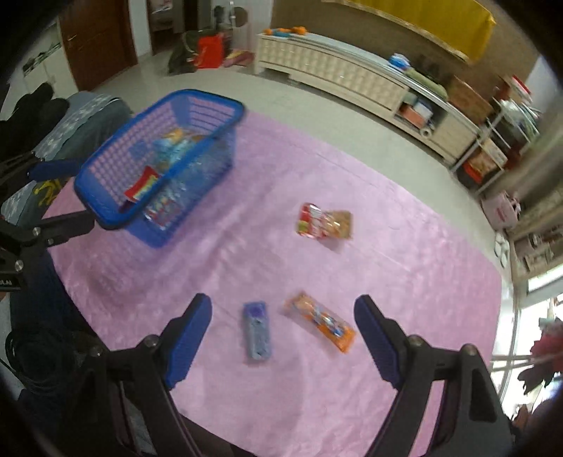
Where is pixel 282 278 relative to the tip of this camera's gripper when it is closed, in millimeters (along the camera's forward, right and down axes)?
(199, -1, 23)

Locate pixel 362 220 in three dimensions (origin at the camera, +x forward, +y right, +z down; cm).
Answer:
(38.8, 15.2, -3.7)

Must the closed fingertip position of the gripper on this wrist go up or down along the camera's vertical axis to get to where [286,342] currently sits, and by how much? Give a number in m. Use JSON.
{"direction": "down", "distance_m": 0.114}

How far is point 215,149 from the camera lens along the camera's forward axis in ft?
0.914

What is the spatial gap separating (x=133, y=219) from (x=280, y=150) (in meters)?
0.330

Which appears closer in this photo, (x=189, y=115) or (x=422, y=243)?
(x=189, y=115)

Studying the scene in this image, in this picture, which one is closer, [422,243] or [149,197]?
[149,197]

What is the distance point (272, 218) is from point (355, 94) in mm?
1355

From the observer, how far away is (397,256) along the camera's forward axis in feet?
1.203

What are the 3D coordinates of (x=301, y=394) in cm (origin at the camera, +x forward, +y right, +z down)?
(25.9, 2.7, 23.0)

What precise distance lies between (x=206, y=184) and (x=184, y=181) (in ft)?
0.201

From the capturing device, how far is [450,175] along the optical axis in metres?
1.146

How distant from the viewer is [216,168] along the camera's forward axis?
12.56 inches

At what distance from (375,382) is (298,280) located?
22.2cm

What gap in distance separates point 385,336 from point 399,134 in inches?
62.03

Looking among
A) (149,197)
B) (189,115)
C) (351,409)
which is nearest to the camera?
(149,197)

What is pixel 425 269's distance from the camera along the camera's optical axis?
0.363 metres

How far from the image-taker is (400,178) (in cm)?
104.4

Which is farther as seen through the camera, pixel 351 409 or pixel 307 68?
pixel 307 68

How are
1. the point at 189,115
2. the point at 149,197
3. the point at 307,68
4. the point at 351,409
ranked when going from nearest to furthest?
the point at 149,197
the point at 351,409
the point at 189,115
the point at 307,68

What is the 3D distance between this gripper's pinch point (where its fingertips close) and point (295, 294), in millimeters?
198

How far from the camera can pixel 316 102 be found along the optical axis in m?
1.231

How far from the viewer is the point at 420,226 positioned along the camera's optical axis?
40.2 cm

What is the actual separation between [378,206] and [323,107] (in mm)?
1150

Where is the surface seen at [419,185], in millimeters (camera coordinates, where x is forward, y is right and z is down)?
(1046, 796, -315)

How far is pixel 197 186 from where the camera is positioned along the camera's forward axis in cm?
29.9

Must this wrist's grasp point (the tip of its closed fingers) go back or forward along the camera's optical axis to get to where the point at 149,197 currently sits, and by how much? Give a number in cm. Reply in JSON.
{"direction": "forward", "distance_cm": 7.7}
